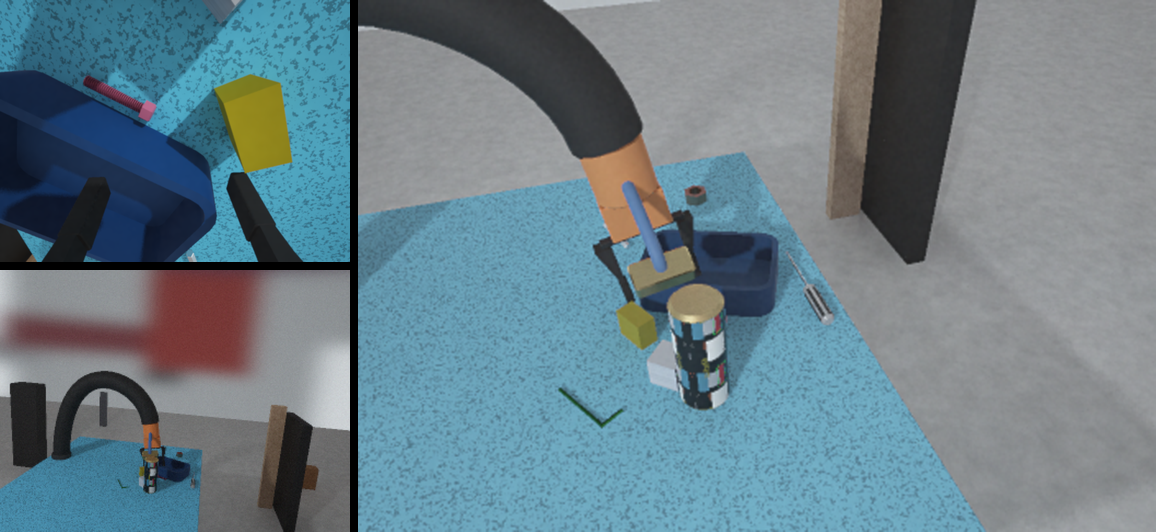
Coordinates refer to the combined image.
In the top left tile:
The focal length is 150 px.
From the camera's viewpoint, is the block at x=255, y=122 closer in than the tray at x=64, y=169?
yes
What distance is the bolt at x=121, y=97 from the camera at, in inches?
4.0 inches
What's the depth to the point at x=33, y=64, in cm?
10.7 centimetres
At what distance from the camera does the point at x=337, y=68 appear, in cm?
8.8 centimetres
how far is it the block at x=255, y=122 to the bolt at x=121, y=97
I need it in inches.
3.2 inches
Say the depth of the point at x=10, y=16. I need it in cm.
9.5 centimetres
